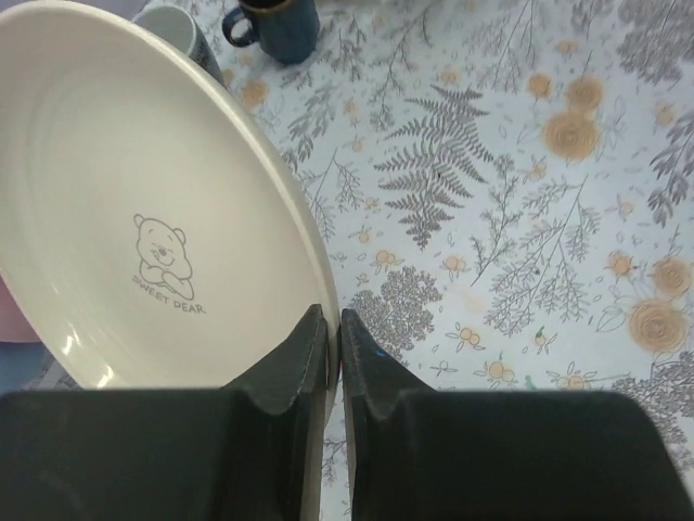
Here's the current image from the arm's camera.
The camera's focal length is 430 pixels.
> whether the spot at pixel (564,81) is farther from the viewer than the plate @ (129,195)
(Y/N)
Y
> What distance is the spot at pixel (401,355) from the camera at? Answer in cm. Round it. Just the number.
36
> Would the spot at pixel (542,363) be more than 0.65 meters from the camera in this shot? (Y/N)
N
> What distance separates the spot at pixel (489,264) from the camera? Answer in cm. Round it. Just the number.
36
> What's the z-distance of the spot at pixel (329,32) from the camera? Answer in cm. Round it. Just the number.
43
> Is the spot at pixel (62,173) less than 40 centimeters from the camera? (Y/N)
Y
